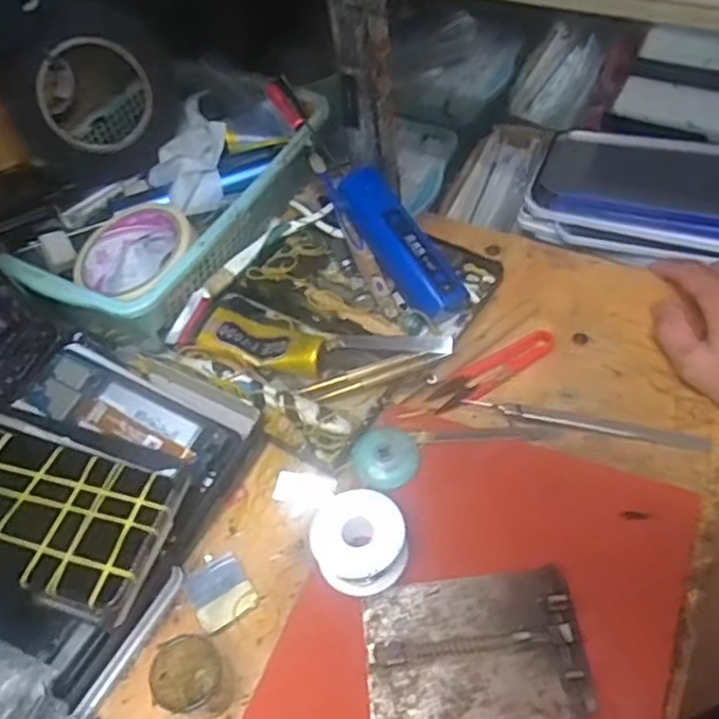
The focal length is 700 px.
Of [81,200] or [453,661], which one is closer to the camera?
[453,661]

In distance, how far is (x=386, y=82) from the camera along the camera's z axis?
49.7 centimetres

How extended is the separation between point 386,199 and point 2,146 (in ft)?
0.98

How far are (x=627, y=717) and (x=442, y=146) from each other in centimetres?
59.7

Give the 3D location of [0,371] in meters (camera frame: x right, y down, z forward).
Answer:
(-0.244, 0.008, 0.478)

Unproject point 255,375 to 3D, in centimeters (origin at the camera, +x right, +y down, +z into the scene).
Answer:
(-7.5, 1.2, 50.5)

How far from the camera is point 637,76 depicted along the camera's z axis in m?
0.65

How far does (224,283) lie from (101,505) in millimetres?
214

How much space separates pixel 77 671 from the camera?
1.249ft

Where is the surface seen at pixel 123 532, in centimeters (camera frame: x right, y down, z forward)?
(-12.5, 9.2, 37.3)

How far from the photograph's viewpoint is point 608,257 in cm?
56.5

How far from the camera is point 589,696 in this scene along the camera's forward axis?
36.4cm

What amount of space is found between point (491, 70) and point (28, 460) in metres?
0.69

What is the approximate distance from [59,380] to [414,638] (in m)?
0.29

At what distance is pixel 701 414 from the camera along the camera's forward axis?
46.4cm

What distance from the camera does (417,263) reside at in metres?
0.51

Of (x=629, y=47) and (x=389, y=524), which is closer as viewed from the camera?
(x=389, y=524)

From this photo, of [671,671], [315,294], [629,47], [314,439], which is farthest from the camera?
[629,47]

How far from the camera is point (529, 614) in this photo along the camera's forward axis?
39.2 centimetres

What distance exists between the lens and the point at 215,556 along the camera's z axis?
44.5 cm

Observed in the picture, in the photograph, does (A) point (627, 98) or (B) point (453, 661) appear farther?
(A) point (627, 98)

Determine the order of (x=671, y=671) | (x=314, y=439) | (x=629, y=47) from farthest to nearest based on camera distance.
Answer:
1. (x=629, y=47)
2. (x=314, y=439)
3. (x=671, y=671)

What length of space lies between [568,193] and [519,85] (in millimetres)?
326
